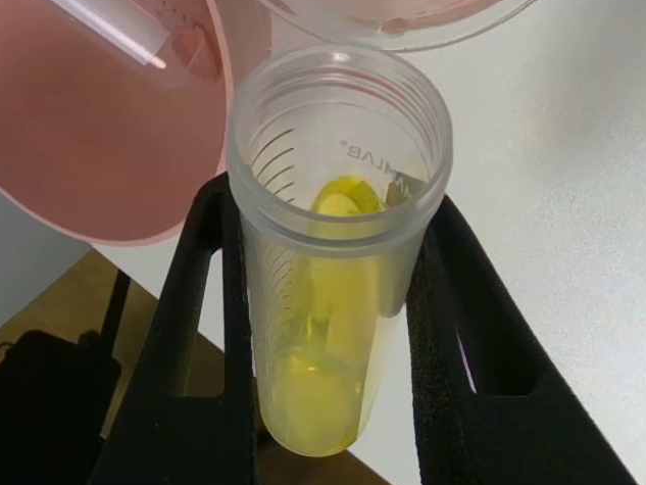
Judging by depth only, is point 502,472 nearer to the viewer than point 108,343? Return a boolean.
True
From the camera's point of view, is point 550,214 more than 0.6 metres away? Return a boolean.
False
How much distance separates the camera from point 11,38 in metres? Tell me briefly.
0.260 metres.
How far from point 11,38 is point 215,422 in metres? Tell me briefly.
Approximately 0.243 metres.
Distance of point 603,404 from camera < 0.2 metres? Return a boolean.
False
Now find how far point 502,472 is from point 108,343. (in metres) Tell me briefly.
1.541 metres
